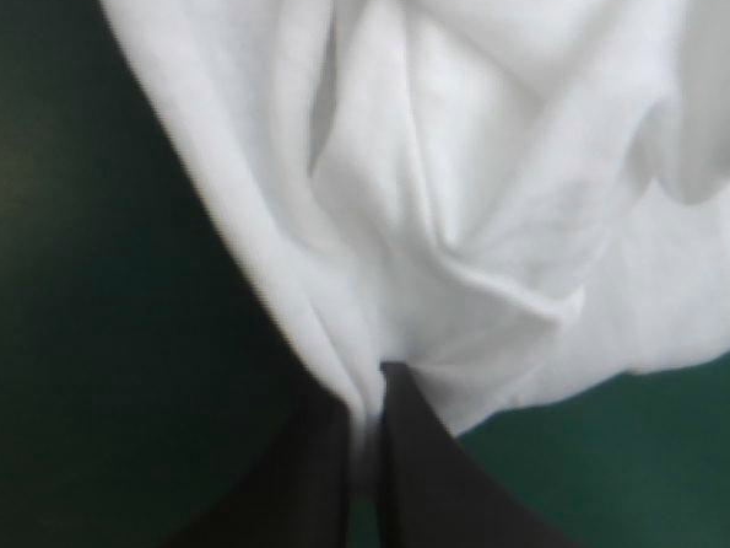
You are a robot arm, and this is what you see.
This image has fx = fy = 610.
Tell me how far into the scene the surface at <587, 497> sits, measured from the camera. 14.2 cm
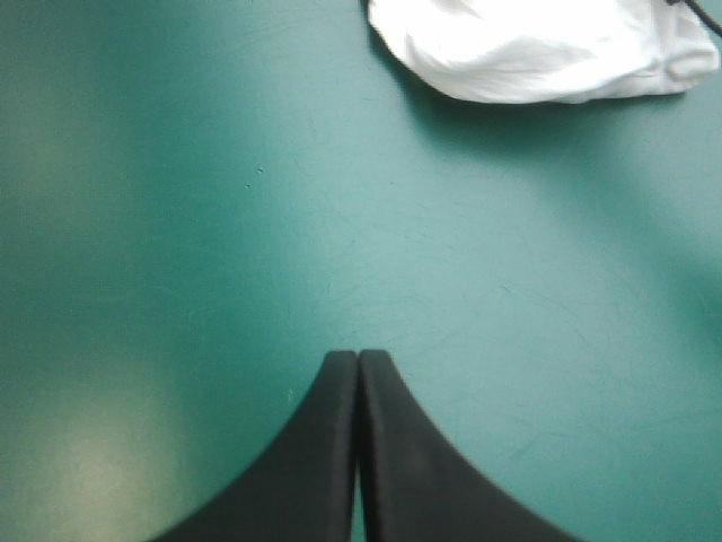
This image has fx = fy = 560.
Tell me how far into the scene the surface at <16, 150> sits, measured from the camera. 37.3 cm
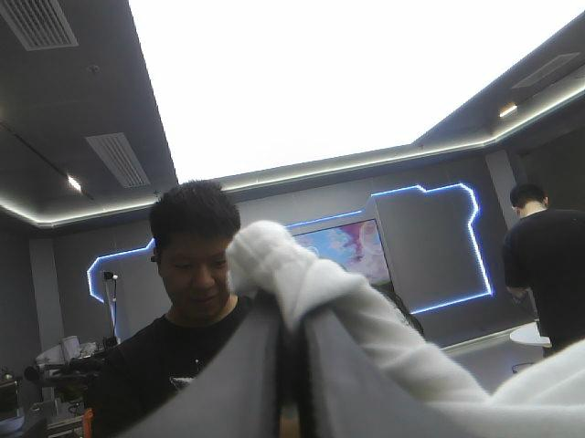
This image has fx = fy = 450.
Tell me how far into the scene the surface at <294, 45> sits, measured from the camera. 238.4 cm
